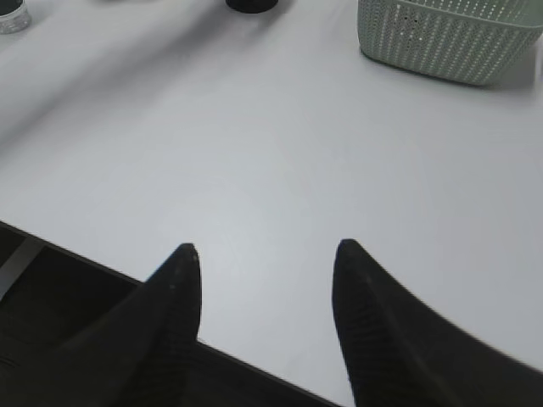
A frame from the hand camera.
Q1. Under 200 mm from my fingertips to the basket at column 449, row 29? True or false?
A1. False.

